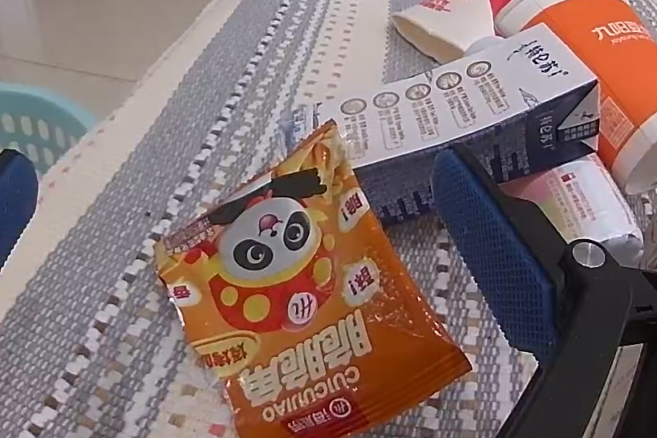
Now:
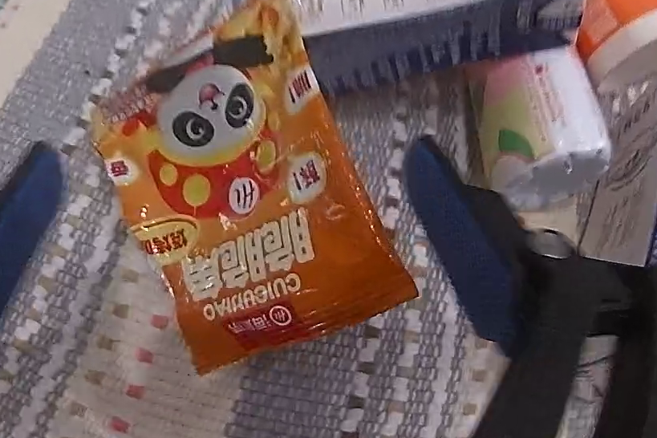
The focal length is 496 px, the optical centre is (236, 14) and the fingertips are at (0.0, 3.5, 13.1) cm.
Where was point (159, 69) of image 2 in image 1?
[220, 205]
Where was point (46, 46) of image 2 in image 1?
[107, 190]
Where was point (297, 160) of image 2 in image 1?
[352, 268]
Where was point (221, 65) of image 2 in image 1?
[279, 197]
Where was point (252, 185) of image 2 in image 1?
[310, 298]
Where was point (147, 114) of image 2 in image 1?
[209, 244]
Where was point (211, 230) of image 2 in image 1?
[270, 342]
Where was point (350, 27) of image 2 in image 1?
[393, 158]
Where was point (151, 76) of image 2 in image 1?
[212, 212]
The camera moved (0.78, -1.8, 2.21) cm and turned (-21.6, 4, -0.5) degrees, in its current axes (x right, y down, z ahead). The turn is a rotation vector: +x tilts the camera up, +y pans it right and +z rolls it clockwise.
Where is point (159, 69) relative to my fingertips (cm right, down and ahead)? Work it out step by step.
Match in image 1: (220, 205)
Lens distortion: too large to triangulate
Depth ≈ 17.8 cm
Right of the camera = (x - centre x) · depth / focal length = (159 - 236) · 17.8 / 496 = -2.8 cm
Down from the camera = (y - centre y) · depth / focal length = (69 - 14) · 17.8 / 496 = 2.0 cm
Offset = (right, down, depth) - fingertips = (-2.8, 2.0, 17.8) - (0.0, 3.5, 13.1) = (-2.8, -1.5, 4.7) cm
Would closing now pinch that exact spot? no
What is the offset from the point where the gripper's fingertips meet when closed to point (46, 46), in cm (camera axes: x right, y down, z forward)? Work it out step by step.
Match in image 1: (107, 190)
Lens distortion: too large to triangulate
Depth ≈ 21.4 cm
Right of the camera ≈ -8.7 cm
Down from the camera ≈ 1.4 cm
Offset = (right, down, depth) - fingertips = (-8.7, 1.4, 21.4) - (0.0, 3.5, 13.1) = (-8.7, -2.1, 8.3) cm
Would closing now pinch that exact spot? no
